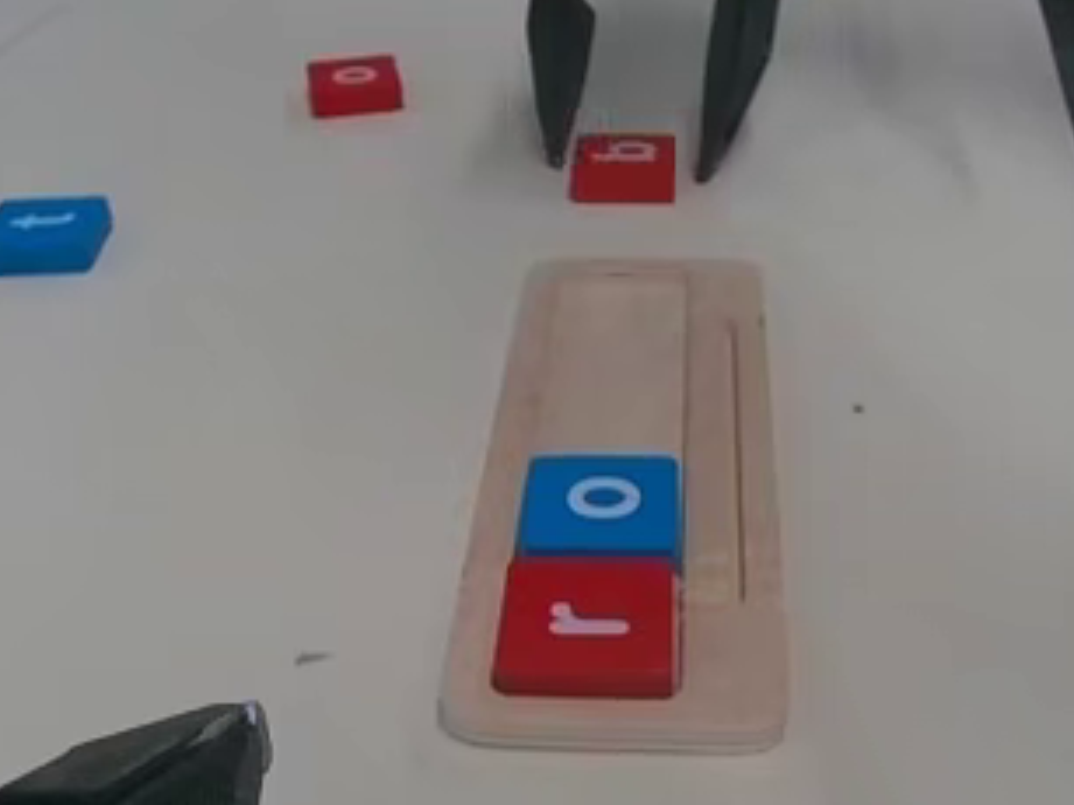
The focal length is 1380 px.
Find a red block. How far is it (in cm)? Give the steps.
Location: (592, 628)
Endpoints: (498, 630), (676, 630)
Apparent size = 676 - 498 = 178 px
Real size: about 3.4 cm
Distance = focal length * real size / apparent size = 1380 * 3.4 / 178 = 26.4 cm
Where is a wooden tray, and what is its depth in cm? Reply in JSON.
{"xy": [638, 358], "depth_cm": 35.3}
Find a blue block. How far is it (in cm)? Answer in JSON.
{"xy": [40, 236], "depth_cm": 39.3}
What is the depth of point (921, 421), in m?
0.329
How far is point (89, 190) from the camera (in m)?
0.437
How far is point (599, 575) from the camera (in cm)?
27.1
